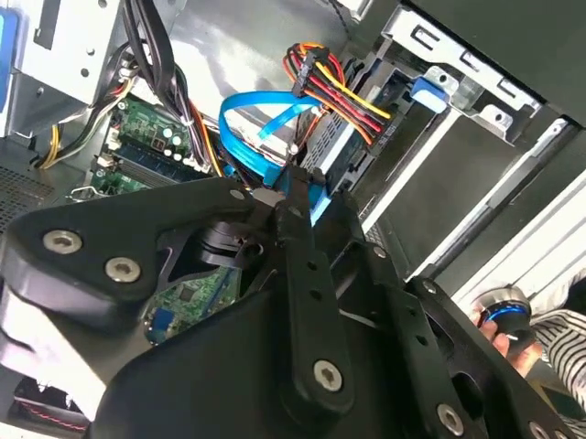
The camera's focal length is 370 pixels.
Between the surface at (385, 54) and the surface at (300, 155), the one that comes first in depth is the surface at (385, 54).
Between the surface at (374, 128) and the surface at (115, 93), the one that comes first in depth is the surface at (374, 128).
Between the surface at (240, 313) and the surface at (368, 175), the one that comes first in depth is the surface at (240, 313).
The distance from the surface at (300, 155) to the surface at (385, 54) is 9 centimeters.
